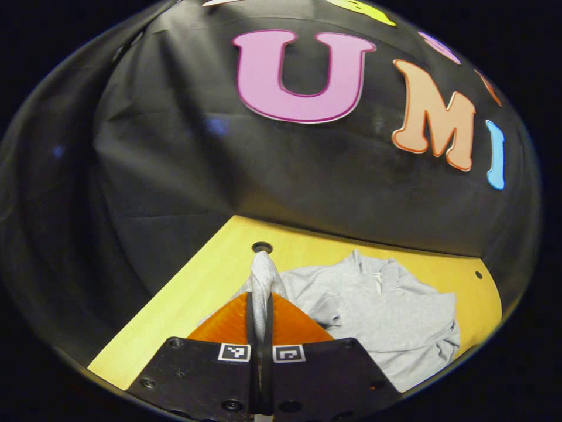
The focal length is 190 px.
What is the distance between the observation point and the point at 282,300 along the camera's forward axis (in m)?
0.12

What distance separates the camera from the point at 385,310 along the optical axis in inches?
10.83

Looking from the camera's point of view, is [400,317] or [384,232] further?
[384,232]

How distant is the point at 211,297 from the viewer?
0.995 ft

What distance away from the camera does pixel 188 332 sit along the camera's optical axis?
0.22 m

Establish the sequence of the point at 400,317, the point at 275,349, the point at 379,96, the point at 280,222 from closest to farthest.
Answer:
the point at 275,349
the point at 400,317
the point at 379,96
the point at 280,222

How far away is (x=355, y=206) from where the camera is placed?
0.49 metres

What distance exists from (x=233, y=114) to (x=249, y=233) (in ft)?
1.21

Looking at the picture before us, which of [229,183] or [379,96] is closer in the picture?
[379,96]

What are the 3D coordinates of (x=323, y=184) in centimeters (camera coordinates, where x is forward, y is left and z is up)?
(47.5, -11.1, 7.7)

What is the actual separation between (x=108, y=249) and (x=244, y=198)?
0.54m

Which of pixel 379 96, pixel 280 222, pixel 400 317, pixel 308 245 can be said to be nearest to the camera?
pixel 400 317

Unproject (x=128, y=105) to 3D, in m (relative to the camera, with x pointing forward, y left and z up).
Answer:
(0.318, 0.427, 0.355)

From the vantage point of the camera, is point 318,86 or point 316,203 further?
point 316,203

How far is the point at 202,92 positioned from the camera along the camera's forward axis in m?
0.36

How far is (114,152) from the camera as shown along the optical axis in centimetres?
36.5

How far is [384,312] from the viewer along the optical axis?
273mm

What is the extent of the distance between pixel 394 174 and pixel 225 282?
0.50 m

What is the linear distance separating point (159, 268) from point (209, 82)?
74.5 cm

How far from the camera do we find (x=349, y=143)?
0.40m

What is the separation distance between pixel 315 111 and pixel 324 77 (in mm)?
106

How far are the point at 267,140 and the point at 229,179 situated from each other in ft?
0.55

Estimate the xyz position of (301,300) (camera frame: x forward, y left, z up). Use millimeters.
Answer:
(303, -40, -184)
